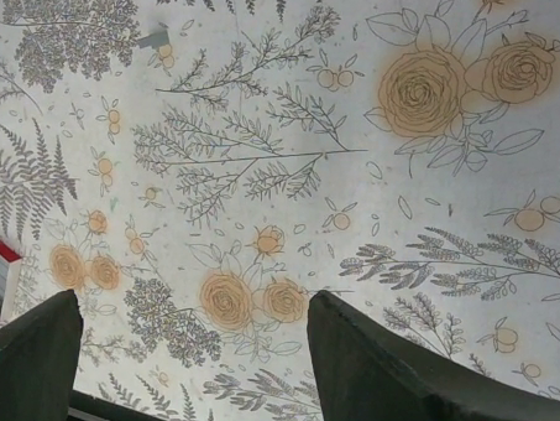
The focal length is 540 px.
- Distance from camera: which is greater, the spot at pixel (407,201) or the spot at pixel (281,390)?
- The spot at pixel (281,390).
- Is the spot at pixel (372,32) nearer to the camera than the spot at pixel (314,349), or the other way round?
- The spot at pixel (314,349).
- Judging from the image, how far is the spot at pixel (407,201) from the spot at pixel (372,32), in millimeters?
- 86 mm.
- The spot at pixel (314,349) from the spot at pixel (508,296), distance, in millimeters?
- 170 mm.
